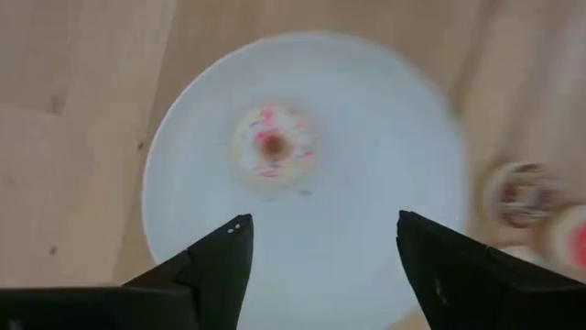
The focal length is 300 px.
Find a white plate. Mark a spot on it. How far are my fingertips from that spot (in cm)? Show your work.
Where the fingertips would meet: at (322, 219), depth ≈ 11.0 cm
White plate: at (385, 137), depth ≈ 19.3 cm
Forward = object depth - fingertip depth = 19.3 - 11.0 = 8.3 cm
Right of the fingertips ≈ 4.8 cm
Down from the fingertips ≈ -3.8 cm
Straight-line distance = √(forward² + right² + down²) = √(8.3² + 4.8² + (-3.8)²) = 10.3 cm
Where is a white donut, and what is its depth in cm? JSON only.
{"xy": [272, 145], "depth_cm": 18.3}
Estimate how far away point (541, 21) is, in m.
0.205
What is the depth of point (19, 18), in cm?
16.0
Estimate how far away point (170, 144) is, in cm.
17.2
